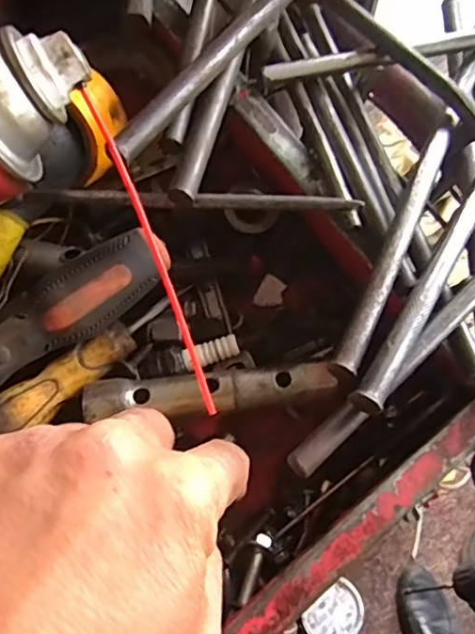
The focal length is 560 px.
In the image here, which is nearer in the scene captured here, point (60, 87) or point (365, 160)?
point (60, 87)

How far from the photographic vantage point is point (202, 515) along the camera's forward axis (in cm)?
16.7

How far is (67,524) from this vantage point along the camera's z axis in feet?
0.511

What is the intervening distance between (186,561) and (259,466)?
4.05 inches

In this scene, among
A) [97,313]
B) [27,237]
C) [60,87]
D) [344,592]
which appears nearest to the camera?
[60,87]

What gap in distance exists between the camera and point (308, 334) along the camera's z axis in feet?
0.867

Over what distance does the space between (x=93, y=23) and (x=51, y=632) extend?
10.33 inches

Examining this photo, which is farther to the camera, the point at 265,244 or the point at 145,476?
the point at 265,244

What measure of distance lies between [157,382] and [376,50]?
171 mm

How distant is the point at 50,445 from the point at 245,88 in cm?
16.2

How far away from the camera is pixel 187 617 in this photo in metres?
0.160

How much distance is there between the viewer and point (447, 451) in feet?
0.678

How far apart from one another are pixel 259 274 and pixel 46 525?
15.3 cm

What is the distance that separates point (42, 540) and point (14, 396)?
3.50 inches

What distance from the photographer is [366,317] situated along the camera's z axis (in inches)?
7.53

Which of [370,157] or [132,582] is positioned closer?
[132,582]

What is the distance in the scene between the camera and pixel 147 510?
0.528ft

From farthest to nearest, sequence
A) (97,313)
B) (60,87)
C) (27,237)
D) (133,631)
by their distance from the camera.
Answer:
(27,237)
(97,313)
(60,87)
(133,631)

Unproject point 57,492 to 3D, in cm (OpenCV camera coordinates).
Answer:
(-5.0, 4.9, 16.2)

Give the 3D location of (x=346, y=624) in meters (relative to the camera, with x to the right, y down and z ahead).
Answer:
(0.212, 0.593, 1.082)

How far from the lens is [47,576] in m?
0.148

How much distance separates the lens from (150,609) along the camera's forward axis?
152 millimetres

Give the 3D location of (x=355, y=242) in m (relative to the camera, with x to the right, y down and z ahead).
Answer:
(0.048, -0.031, 0.224)
